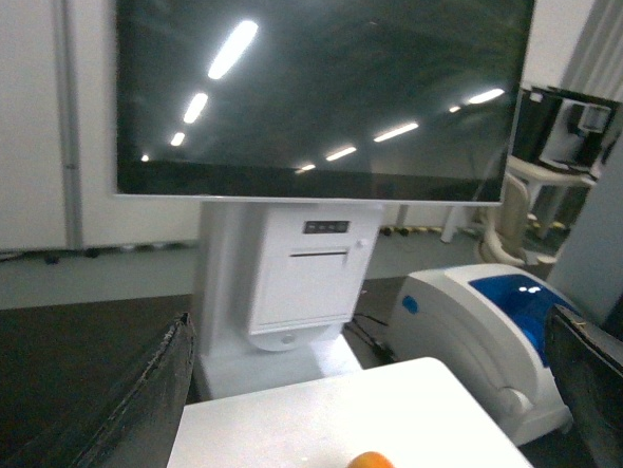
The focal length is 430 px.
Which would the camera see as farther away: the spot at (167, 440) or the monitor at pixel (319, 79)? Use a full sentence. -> Comparing the monitor at pixel (319, 79) and the spot at (167, 440), the more distant object is the monitor at pixel (319, 79).
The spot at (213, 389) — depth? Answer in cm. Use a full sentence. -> The spot at (213, 389) has a depth from the camera of 44.6 cm.
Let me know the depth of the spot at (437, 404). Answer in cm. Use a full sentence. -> From the lens, the spot at (437, 404) is about 43.7 cm away.
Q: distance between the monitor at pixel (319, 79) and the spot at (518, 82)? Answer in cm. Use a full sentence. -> The direct distance between the monitor at pixel (319, 79) and the spot at (518, 82) works out to 21.8 cm.
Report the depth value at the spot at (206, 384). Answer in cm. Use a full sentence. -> The spot at (206, 384) lies at roughly 44.7 cm from the camera.
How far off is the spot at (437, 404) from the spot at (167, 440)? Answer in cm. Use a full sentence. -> The spot at (437, 404) lies at a distance from the spot at (167, 440) of about 41.0 cm.
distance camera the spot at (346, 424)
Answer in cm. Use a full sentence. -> In camera coordinates, the spot at (346, 424) has a depth of 40.2 cm.
